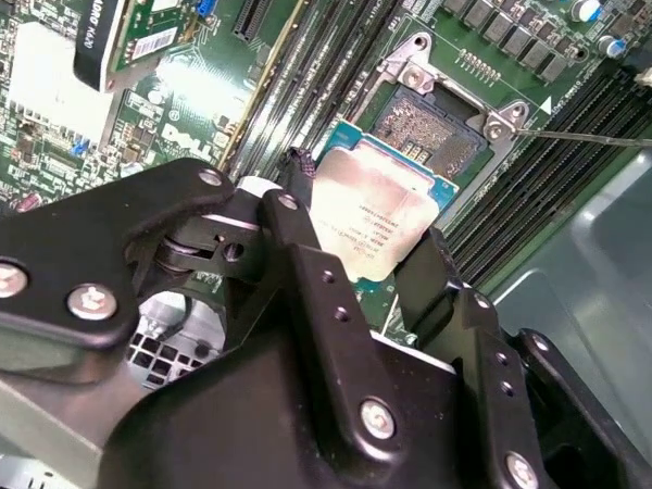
Measure the straight-line distance from the cpu @ (x=387, y=201) to the surface at (x=493, y=442).
1: 171 millimeters
2: 45 millimeters
3: 331 millimeters
4: 88 millimeters
4
Determine the distance from the surface at (x=359, y=201) to the surface at (x=501, y=429).
1: 175 millimeters
2: 43 millimeters
3: 21 millimeters
4: 87 millimeters
4
Which is closer: the surface at (x=410, y=218), the surface at (x=493, y=442)?
1: the surface at (x=493, y=442)
2: the surface at (x=410, y=218)
1
Order the cpu @ (x=387, y=201) and the surface at (x=543, y=417) by distance to the camera: which is closest?
1: the cpu @ (x=387, y=201)
2: the surface at (x=543, y=417)
2
what is distance of the surface at (x=71, y=3) to the camera
1: 110 millimeters
2: 533 millimeters
3: 315 millimeters
4: 186 millimeters
4
Of the two, the surface at (x=359, y=201) and the surface at (x=9, y=45), which is closest to the camera?
1: the surface at (x=9, y=45)
2: the surface at (x=359, y=201)
2
